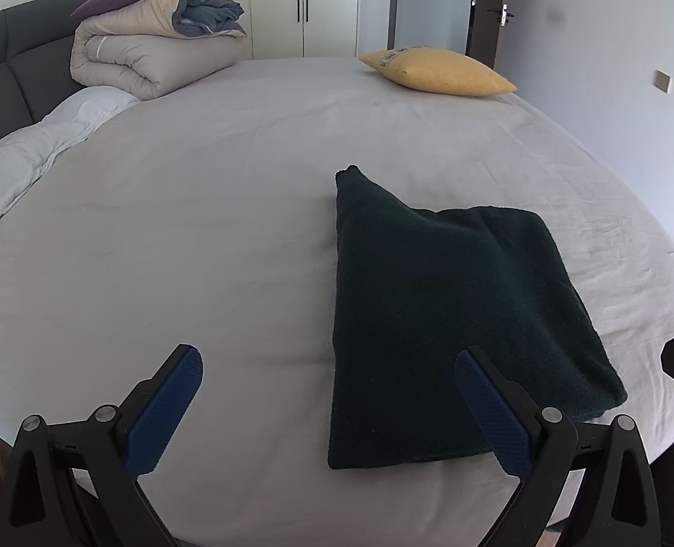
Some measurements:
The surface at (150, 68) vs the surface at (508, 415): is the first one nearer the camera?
Nope
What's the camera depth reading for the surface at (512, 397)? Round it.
Roughly 8 centimetres
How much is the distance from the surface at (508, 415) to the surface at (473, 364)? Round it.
Roughly 3 centimetres
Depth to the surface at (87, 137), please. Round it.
Roughly 72 centimetres
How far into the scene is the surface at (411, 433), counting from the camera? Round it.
Roughly 19 centimetres
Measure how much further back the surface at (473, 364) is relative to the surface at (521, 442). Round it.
Roughly 4 centimetres
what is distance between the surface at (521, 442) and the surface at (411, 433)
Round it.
Roughly 14 centimetres
